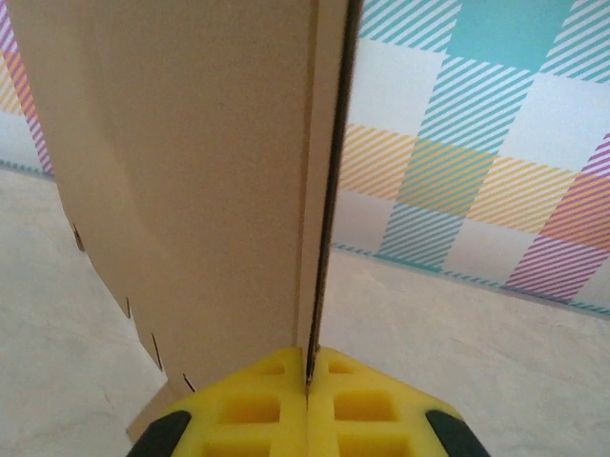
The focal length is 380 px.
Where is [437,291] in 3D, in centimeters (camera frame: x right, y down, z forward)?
(17.0, 7.7, 46.6)

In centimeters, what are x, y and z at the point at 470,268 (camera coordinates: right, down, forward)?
(22.9, 5.1, 50.2)

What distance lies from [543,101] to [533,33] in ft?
0.215

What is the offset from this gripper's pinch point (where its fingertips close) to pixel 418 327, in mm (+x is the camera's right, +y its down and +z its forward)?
(132, 75, 328)

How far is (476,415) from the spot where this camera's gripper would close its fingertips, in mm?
334

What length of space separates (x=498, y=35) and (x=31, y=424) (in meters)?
0.521

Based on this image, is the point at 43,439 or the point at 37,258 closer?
the point at 43,439

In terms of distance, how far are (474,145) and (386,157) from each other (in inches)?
3.71

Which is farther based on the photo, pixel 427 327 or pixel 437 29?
pixel 427 327

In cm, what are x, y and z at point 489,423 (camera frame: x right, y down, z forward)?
(17.6, 18.0, 34.5)

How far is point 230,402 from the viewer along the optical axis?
0.229 feet

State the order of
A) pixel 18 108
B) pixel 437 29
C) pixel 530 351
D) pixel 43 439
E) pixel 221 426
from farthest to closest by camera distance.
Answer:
pixel 18 108, pixel 530 351, pixel 437 29, pixel 43 439, pixel 221 426

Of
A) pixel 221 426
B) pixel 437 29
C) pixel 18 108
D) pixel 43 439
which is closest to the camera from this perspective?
pixel 221 426

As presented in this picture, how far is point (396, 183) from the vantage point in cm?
45.3

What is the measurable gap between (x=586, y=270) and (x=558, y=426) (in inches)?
8.30

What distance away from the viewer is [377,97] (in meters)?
0.397

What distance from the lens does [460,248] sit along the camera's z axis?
1.597ft

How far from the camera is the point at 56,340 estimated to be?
35.5cm

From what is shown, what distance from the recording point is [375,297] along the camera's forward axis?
447mm

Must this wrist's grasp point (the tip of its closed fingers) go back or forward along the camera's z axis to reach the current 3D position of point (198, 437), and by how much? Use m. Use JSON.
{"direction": "back", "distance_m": 0.035}

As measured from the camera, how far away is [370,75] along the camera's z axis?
0.386 m

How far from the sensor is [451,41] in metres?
0.351

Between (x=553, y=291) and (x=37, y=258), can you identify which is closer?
(x=37, y=258)

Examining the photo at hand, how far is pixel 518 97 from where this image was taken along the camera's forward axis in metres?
0.367

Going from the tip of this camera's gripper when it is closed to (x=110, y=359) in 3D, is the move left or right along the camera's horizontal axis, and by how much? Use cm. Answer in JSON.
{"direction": "left", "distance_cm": 18.0}

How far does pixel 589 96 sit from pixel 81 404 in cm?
53.7

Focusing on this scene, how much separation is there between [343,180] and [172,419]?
0.422 meters
